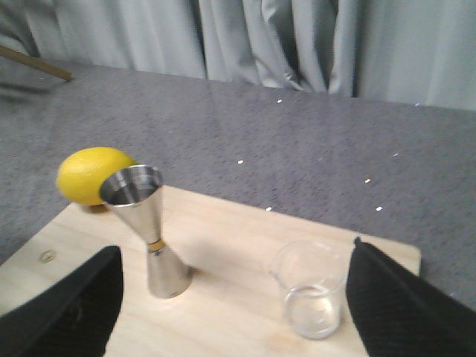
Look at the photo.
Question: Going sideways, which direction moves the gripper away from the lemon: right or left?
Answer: right

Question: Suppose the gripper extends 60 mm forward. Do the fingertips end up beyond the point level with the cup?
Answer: no

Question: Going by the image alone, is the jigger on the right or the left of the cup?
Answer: left

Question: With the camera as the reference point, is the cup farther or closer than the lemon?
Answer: closer

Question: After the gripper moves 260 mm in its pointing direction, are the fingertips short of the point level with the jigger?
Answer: no

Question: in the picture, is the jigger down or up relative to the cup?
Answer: up

